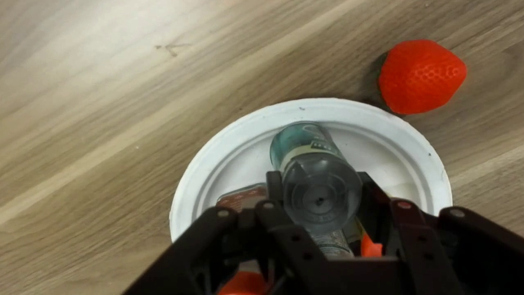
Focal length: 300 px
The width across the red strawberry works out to 4.4 cm.
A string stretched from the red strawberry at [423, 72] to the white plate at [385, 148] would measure 6.4 cm.
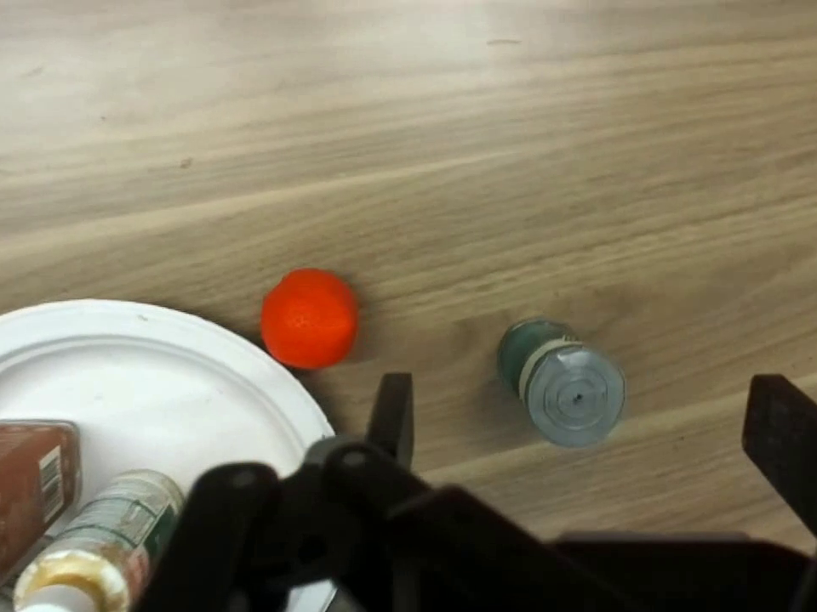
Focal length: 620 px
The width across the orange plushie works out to 4.2 cm.
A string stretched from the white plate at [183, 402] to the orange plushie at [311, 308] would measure 9.5 cm.
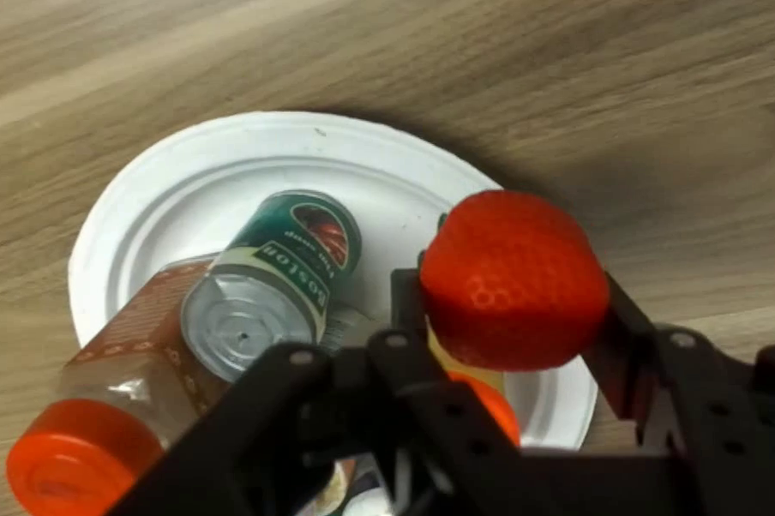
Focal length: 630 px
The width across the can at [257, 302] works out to 4.0 cm.
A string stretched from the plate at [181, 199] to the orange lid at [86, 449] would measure 10.1 cm.
